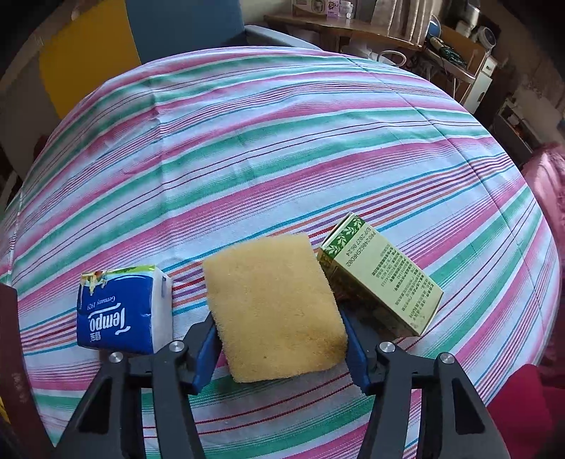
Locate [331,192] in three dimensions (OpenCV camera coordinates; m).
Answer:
(0.038, -0.041, 0.156)

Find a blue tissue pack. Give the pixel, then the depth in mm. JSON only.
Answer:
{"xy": [119, 311], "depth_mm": 95}

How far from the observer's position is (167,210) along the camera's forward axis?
0.498 ft

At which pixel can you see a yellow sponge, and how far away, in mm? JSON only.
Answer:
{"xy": [272, 300], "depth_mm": 94}

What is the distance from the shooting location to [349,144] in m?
0.178

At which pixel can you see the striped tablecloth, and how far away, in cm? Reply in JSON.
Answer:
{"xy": [282, 141], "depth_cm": 17.8}

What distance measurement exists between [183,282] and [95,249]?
102 mm

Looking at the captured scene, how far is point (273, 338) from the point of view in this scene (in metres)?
0.088

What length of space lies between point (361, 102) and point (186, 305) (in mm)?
280

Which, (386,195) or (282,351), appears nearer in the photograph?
(282,351)

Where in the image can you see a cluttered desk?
[353,28]

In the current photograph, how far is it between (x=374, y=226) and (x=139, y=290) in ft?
0.516

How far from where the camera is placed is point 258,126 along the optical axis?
0.186 m

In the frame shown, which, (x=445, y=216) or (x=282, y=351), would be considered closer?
(x=282, y=351)

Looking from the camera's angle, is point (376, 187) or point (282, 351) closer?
point (282, 351)

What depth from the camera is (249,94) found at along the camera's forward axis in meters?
0.211

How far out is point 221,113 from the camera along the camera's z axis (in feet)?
0.645

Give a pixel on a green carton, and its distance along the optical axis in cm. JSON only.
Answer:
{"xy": [381, 278], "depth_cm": 9.7}

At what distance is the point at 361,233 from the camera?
0.355 ft

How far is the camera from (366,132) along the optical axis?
0.186m

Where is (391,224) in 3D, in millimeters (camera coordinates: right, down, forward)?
(81, -17, 146)

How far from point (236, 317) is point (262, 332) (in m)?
0.013
